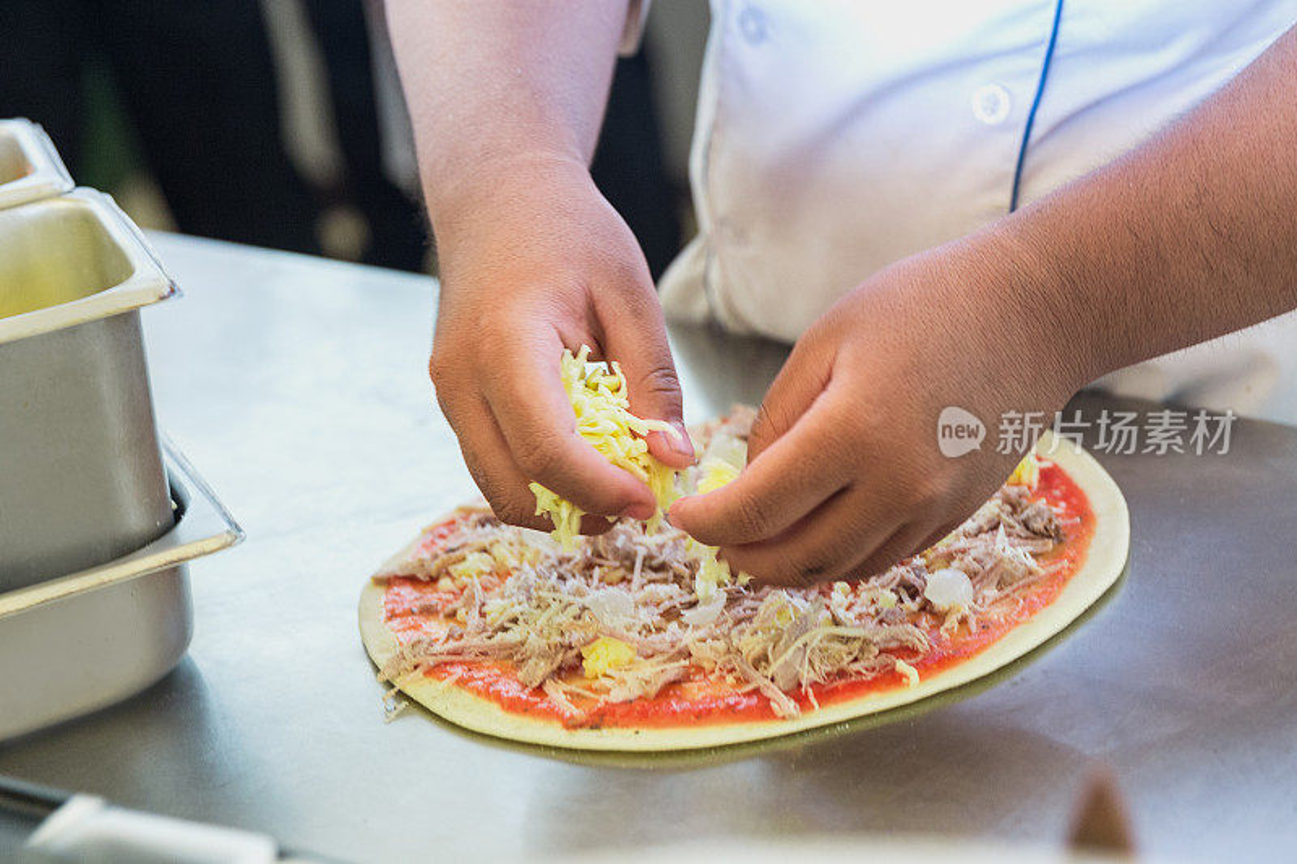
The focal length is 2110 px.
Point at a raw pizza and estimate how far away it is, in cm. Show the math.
Pixel: (730, 636)
Opposite edges: (373, 655), (1119, 571)
Size in pixels = √((1119 - 373)² + (655 - 571)²) = 751 px
Real size ≈ 30.2 cm
Depth = focal length · real size / size in pixels = 2110 · 30.2 / 751 = 84.8 cm
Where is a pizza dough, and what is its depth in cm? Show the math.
Pixel: (834, 714)
Opposite edges: (438, 714), (1119, 571)
Size in pixels = √((1119 - 438)² + (714 - 571)²) = 696 px
Real size ≈ 27.3 cm
Depth = focal length · real size / size in pixels = 2110 · 27.3 / 696 = 82.8 cm
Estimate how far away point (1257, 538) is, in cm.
90.1
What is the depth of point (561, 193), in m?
0.887
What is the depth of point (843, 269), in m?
1.040
